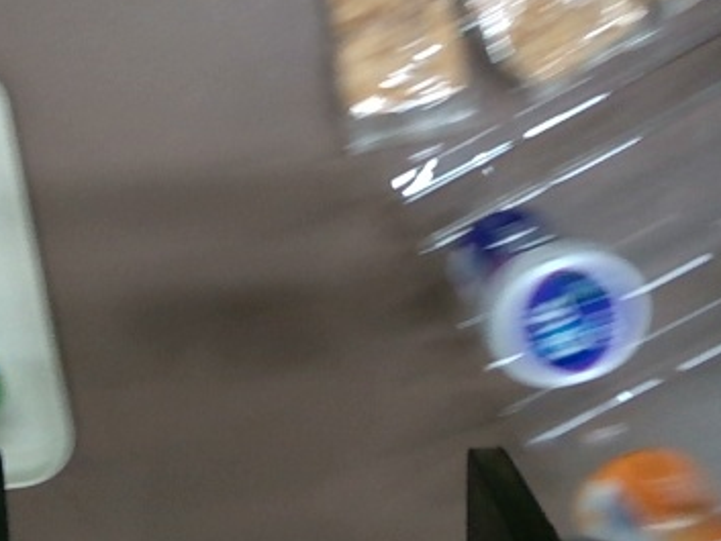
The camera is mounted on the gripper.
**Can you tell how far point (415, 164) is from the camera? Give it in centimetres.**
46.2 centimeters

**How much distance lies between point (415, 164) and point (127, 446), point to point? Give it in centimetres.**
25.0 centimeters

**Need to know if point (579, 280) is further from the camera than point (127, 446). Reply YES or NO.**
NO

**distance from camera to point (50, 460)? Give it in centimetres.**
48.9 centimeters

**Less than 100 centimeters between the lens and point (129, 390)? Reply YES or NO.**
YES

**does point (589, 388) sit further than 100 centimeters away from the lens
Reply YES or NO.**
NO

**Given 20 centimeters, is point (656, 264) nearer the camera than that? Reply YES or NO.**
NO

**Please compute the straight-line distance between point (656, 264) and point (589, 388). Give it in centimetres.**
8.8 centimeters

